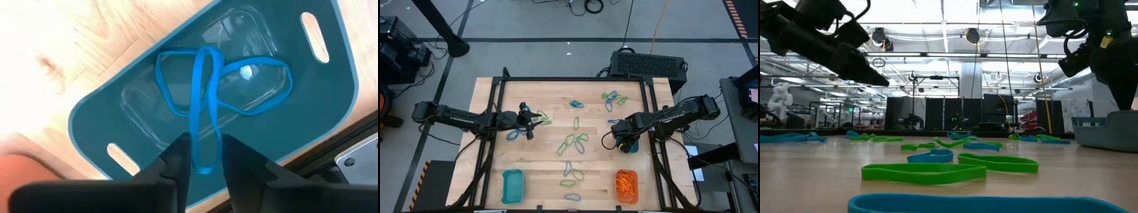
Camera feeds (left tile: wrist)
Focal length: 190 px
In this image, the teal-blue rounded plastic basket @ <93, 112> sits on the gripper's left.
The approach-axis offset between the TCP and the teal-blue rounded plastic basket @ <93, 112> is 16 millimeters.
